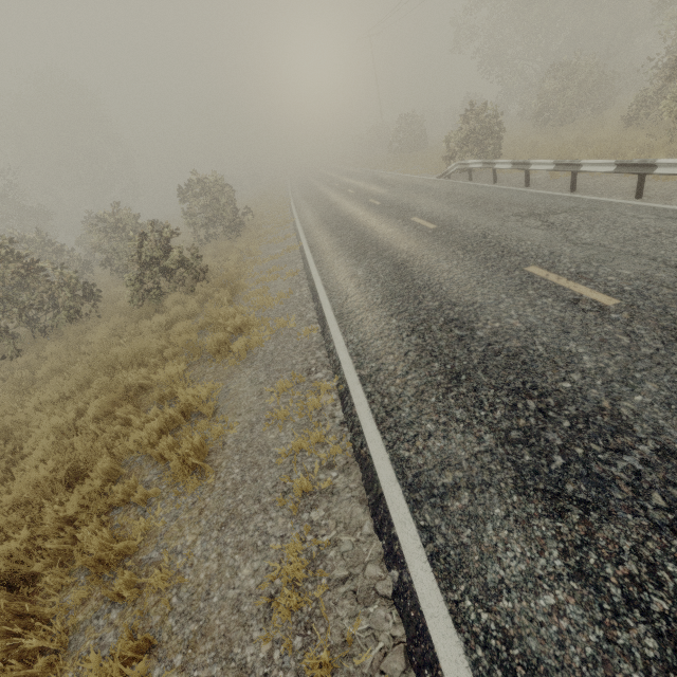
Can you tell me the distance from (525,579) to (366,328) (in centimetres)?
413

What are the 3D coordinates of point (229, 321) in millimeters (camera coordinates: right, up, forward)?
(-2473, 394, 7645)

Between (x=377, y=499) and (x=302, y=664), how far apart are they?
1.31 meters

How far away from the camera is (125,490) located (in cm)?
429

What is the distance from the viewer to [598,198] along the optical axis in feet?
27.6

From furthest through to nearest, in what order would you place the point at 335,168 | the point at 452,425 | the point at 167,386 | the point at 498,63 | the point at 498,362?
1. the point at 335,168
2. the point at 498,63
3. the point at 167,386
4. the point at 498,362
5. the point at 452,425

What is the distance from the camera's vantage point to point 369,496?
11.0ft

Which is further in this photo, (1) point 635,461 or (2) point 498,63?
(2) point 498,63

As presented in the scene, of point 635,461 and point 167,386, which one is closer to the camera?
point 635,461

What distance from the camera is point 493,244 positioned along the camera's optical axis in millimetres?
7355

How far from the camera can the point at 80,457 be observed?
4.96 meters

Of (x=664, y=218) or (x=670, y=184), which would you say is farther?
(x=670, y=184)

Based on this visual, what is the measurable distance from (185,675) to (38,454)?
4.32 m

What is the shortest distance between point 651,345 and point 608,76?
25520 millimetres

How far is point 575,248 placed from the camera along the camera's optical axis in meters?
6.20

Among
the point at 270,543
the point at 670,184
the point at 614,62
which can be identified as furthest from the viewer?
the point at 614,62

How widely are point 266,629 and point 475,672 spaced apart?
157 centimetres

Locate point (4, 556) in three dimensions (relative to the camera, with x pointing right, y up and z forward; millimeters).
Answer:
(-3865, -2530, 3920)

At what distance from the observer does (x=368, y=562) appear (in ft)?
9.47

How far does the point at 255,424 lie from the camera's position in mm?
4867

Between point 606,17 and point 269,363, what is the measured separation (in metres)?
34.0
